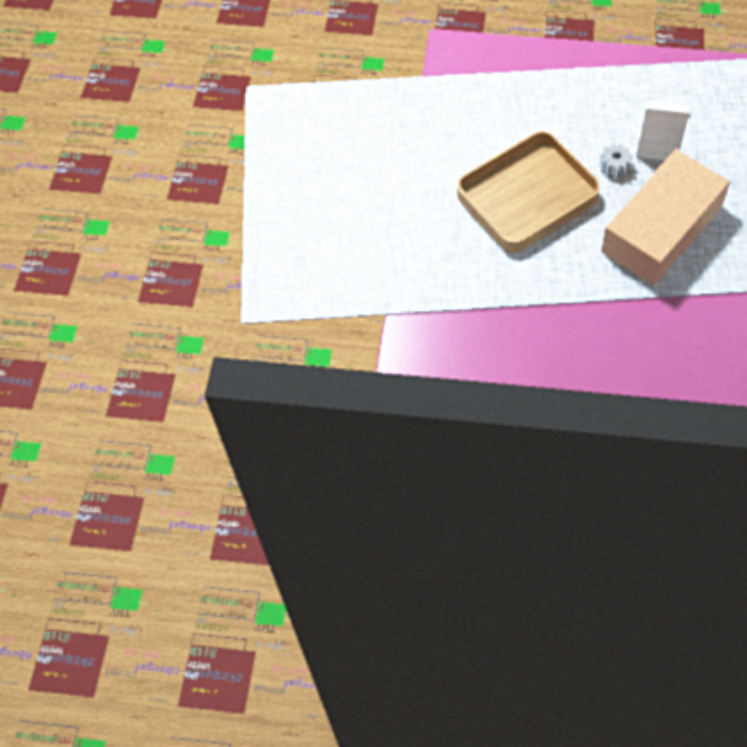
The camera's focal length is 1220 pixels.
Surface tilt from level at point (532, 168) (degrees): 0 deg
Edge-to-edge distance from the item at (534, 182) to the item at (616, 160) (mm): 18 millimeters
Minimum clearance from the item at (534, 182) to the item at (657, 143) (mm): 58 millimeters
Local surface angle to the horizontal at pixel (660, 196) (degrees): 0 deg
